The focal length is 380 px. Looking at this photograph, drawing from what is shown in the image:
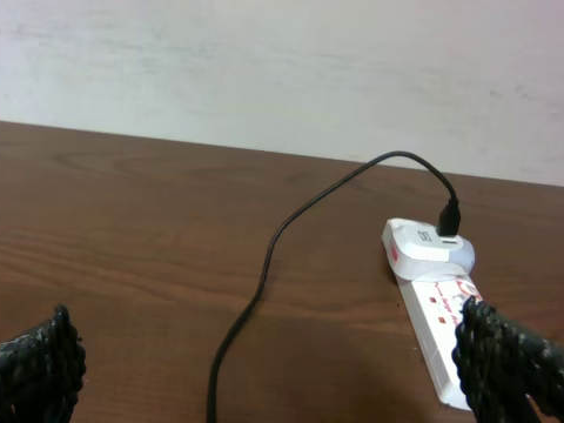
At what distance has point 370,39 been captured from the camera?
0.534 metres

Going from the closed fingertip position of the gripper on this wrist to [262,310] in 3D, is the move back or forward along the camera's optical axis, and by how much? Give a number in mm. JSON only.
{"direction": "forward", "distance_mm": 234}

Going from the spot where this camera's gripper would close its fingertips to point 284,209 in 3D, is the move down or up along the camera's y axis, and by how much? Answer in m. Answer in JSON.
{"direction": "up", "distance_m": 0.037}

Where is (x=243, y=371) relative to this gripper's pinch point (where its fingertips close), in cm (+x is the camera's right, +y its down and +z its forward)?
(-2.2, 8.2, 18.2)

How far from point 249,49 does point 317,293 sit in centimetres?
36.9

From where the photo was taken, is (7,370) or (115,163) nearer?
(7,370)

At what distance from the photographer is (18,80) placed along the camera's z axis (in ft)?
1.877

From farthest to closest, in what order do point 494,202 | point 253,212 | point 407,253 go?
point 494,202 > point 253,212 > point 407,253

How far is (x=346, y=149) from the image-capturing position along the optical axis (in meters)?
0.619

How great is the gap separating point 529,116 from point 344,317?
46.4cm

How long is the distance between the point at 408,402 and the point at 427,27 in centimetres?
47.2

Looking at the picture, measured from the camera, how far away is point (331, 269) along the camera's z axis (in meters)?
0.388

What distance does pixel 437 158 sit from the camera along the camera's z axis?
0.621 meters

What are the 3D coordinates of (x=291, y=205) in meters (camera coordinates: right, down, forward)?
(0.012, -0.008, 0.488)

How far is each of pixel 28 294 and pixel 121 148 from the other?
320 millimetres

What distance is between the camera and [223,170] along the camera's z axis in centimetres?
55.2

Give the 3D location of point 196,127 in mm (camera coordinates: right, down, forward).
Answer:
(-137, -135, 605)

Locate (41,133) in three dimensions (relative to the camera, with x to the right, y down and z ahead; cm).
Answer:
(-39.9, -13.0, 60.7)

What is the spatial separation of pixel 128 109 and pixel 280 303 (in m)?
0.427

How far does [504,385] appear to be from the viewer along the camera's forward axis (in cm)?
7.6

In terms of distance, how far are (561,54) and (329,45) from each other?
31.6 centimetres

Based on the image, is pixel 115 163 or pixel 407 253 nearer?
pixel 407 253

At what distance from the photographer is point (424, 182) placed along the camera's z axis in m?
0.583

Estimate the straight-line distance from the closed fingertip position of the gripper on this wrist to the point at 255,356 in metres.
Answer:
0.209

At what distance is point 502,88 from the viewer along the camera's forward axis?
0.564m

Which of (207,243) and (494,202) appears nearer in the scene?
(207,243)

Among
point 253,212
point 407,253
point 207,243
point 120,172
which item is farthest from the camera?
point 120,172
